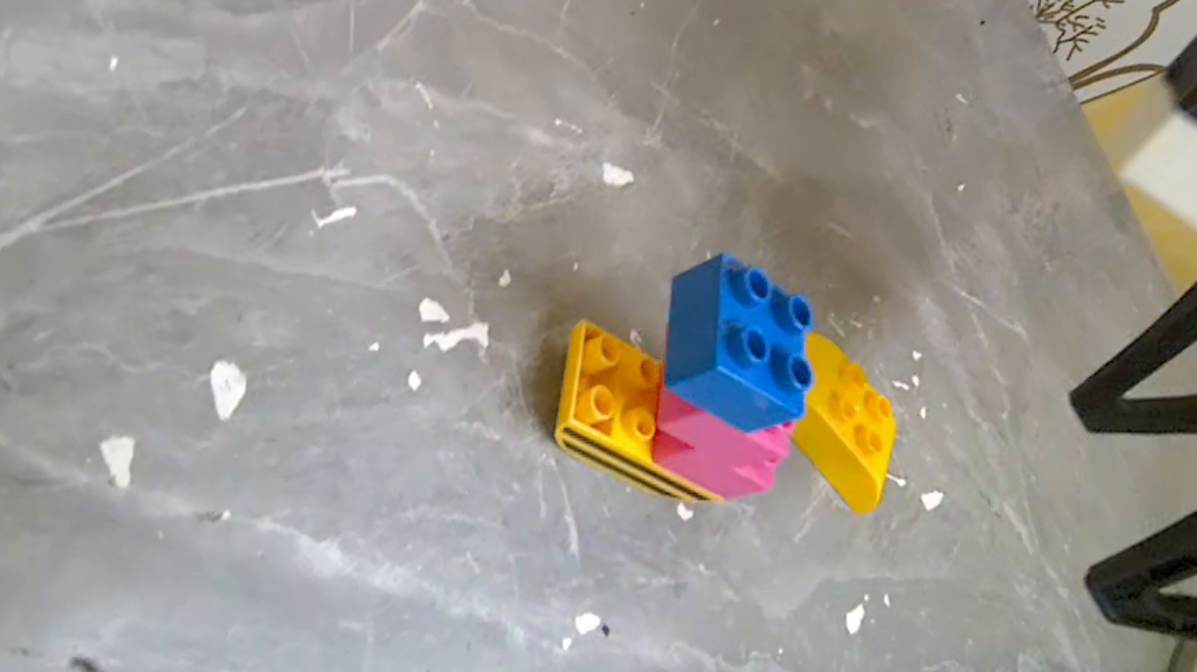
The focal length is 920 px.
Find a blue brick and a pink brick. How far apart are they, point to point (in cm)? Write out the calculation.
Blue brick: at (741, 374), depth ≈ 22.2 cm
Pink brick: at (732, 460), depth ≈ 25.9 cm
Gap across the image ≈ 3.0 cm
Depth gap = 25.9 − 22.2 = 3.7 cm
Distance = √(gap across the image² + depth gap²) = √(3.0² + 3.7²) = 4.8 cm
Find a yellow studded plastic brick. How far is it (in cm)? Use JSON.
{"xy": [851, 426], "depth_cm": 33.1}
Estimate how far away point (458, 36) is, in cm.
31.5
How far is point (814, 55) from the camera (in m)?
0.453
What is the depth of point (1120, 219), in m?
0.622
